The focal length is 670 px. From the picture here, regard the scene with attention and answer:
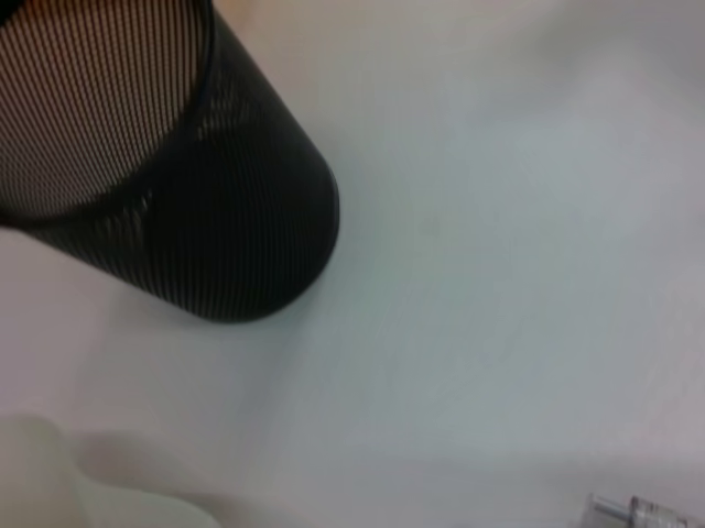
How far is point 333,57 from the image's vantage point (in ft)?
0.883

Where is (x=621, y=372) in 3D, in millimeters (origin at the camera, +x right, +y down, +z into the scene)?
(82, 32, 202)

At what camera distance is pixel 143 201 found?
156mm

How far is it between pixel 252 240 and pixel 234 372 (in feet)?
0.212

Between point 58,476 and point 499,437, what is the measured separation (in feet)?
0.448

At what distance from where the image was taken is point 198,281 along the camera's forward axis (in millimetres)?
201

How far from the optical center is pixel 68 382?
0.261 metres

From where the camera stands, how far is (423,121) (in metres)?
0.248

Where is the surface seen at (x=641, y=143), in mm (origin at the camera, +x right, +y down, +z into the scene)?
(97, -40, 221)

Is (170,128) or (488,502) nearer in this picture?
(170,128)

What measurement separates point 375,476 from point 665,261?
0.369 ft

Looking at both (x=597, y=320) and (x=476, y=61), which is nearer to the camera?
(x=597, y=320)

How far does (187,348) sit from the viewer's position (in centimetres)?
24.9

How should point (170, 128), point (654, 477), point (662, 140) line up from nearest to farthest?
point (170, 128)
point (654, 477)
point (662, 140)

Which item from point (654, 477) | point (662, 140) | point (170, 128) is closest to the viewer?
point (170, 128)

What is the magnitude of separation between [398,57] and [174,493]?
180 millimetres

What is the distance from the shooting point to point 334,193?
24.2 centimetres

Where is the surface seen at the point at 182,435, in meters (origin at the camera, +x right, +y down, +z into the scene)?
(-0.058, 0.060, 0.239)

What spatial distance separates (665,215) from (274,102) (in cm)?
12.6

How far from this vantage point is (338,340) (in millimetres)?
232

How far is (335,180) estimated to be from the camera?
24.9 centimetres

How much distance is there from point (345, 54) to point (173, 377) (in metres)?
0.142
